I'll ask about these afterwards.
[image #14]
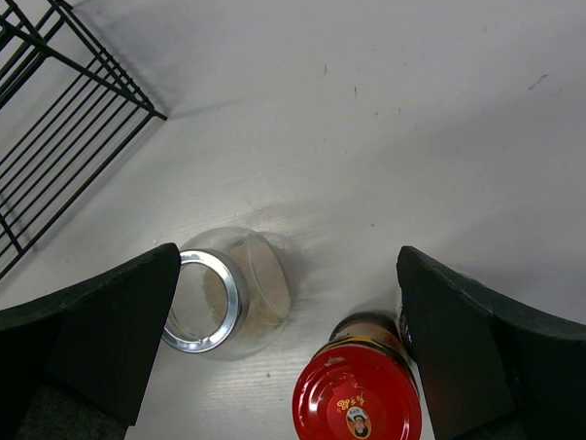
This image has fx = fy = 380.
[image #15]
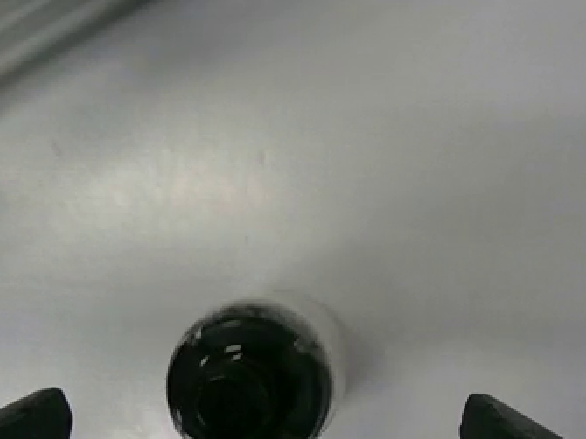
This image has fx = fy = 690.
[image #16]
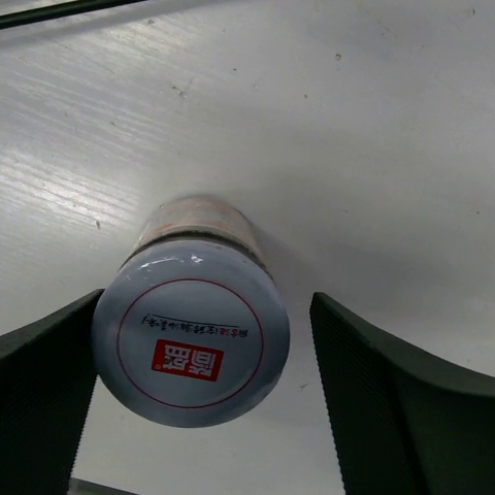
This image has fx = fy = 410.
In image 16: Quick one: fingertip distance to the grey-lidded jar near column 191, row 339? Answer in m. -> 0.031 meters
